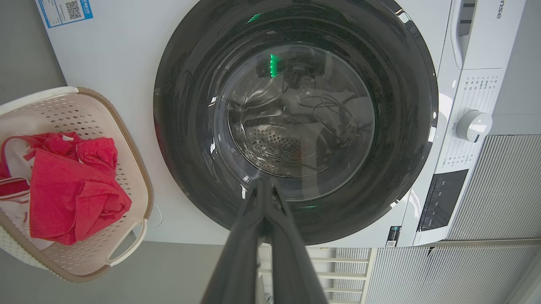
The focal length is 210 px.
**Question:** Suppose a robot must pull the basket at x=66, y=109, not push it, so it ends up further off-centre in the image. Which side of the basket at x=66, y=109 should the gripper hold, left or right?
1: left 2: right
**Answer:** 1

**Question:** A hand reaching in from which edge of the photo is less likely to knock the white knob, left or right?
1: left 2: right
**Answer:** 1

